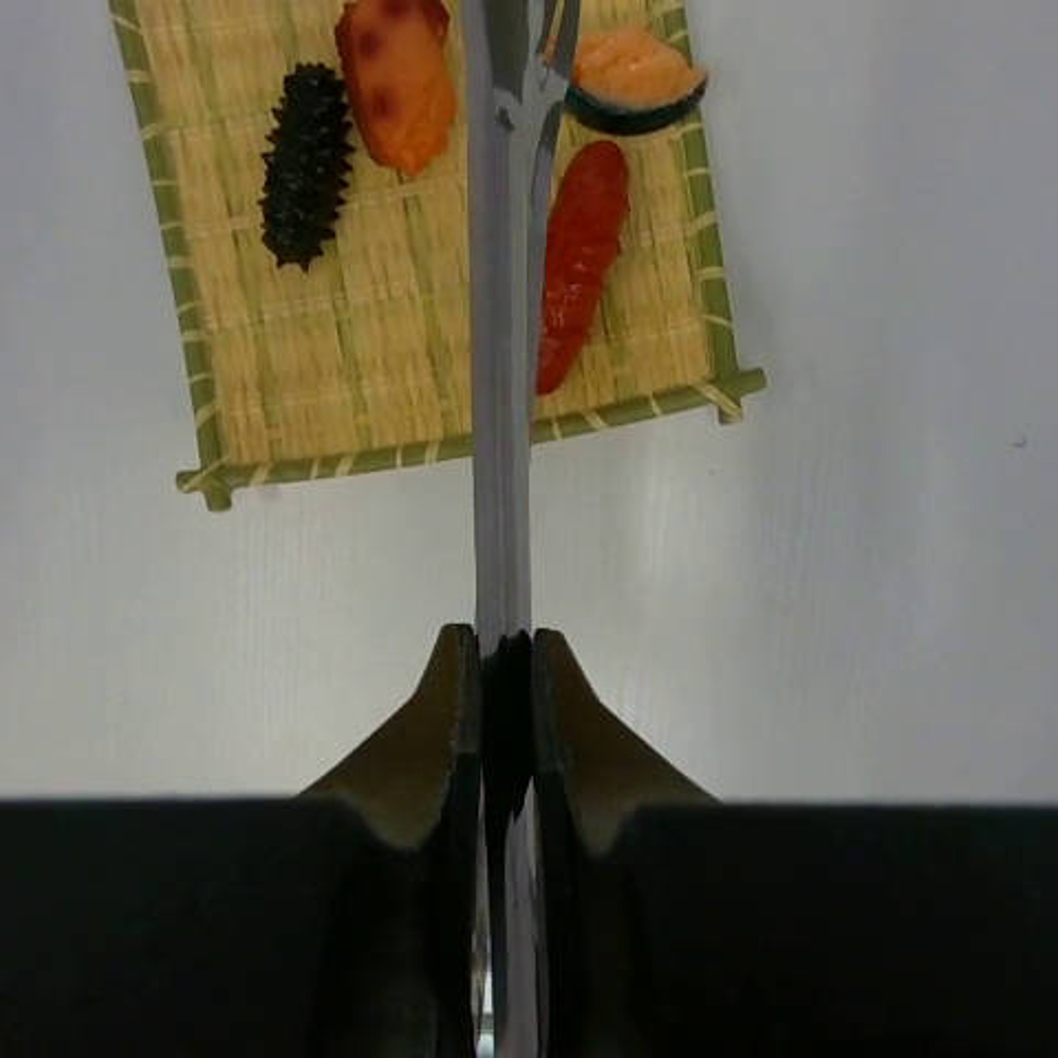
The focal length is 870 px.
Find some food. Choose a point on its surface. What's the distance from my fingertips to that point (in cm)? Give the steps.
Where the fingertips would meet: at (510, 651), depth ≈ 14.9 cm
Food: at (386, 38), depth ≈ 30.8 cm
Ahead = object depth - fingertip depth = 30.8 - 14.9 = 15.9 cm
Right of the fingertips ≈ -4.6 cm
Down from the fingertips ≈ -19.9 cm
Straight-line distance = √(ahead² + right² + down²) = √(15.9² + (-4.6)² + (-19.9)²) = 25.9 cm
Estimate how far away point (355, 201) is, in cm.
33.3
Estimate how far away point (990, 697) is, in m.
0.341
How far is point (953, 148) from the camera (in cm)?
31.9
